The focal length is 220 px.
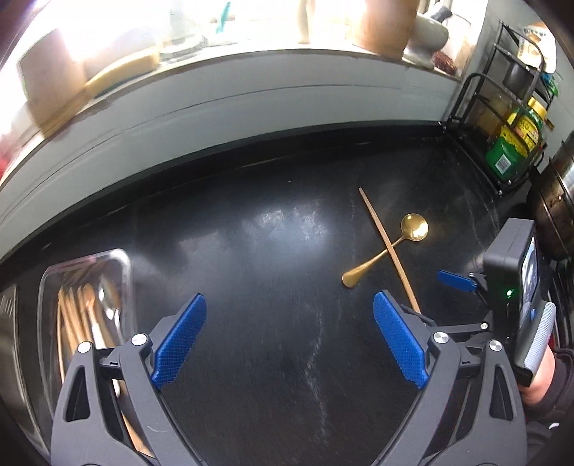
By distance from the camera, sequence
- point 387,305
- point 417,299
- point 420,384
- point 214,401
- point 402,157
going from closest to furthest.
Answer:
point 420,384
point 387,305
point 214,401
point 417,299
point 402,157

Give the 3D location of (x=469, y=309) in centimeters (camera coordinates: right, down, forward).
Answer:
(26.0, 11.0, 22.1)

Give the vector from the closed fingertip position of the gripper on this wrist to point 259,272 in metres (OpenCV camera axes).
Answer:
(-0.031, 0.010, 0.112)

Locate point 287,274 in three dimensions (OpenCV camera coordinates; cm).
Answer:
(0.0, 4.7, 24.3)

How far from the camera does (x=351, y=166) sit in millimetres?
338

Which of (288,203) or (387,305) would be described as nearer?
(387,305)

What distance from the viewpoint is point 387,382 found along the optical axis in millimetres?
181

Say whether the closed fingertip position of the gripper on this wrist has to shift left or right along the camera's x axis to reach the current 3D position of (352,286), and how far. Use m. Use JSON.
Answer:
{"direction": "right", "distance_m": 0.075}

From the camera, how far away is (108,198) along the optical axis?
0.256 m

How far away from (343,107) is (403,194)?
0.172m

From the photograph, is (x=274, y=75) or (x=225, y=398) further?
(x=274, y=75)

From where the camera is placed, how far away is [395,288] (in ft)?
0.780

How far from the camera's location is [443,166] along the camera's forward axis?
14.57 inches

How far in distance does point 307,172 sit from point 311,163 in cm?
2.3

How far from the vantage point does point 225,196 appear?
0.293m

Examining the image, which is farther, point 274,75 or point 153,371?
point 274,75

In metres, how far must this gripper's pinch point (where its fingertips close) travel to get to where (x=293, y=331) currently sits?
0.105

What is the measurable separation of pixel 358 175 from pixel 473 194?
0.281 metres

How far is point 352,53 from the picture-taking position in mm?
228

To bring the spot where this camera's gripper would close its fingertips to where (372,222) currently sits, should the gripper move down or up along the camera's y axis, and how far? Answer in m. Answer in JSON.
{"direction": "up", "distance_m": 0.048}

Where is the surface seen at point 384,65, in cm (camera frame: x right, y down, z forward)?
(15.5, -26.8, 25.2)

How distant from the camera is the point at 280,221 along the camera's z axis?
277 millimetres

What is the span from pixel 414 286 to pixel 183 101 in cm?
36.9

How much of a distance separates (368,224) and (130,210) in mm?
352

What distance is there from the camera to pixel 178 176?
0.957 feet

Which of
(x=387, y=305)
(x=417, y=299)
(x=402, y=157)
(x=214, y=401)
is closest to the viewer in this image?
(x=387, y=305)

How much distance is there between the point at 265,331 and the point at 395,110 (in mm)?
434
